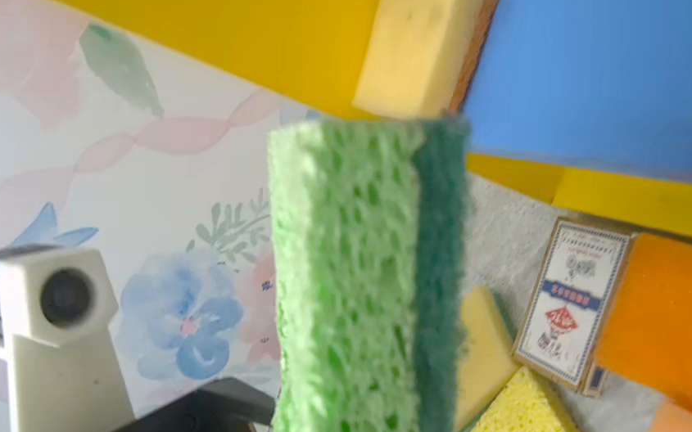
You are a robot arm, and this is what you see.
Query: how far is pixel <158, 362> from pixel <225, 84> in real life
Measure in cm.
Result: My estimate is 29.7 centimeters.
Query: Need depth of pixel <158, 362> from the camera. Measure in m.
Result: About 0.638 meters from the camera.
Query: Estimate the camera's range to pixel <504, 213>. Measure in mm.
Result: I'd say 411 millimeters.
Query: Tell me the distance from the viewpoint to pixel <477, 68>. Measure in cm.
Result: About 23.4 centimeters from the camera.
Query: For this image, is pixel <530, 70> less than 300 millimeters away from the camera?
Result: Yes.
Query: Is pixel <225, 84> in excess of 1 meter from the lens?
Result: No.
